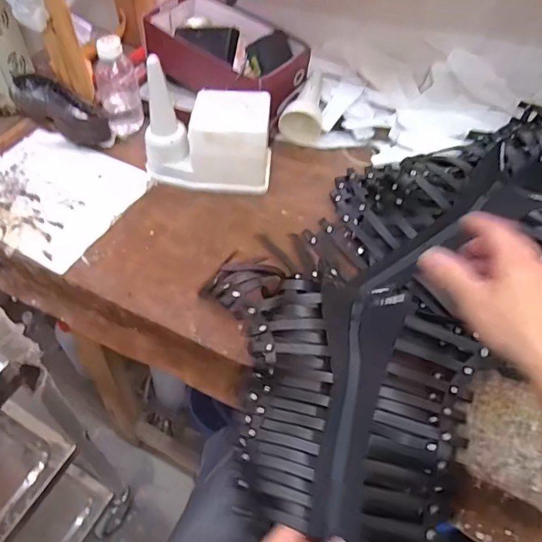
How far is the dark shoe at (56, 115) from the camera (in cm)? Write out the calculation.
Edge pixels: (12, 78), (113, 141)
True size parallel to the image plane ≈ 22.7 cm
Apparent size = √((113 − 12)² + (141 − 78)²) = 119 px
Focal length ≈ 470 px
Depth = focal length × true size ÷ apparent size = 470 × 22.7 ÷ 119 = 89.7 cm
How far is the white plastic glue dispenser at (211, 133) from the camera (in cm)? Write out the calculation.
Edge pixels: (155, 54), (155, 179)
True size parallel to the image plane ≈ 19.3 cm
Apparent size = 179 − 54 = 125 px
Depth = focal length × true size ÷ apparent size = 470 × 19.3 ÷ 125 = 72.6 cm
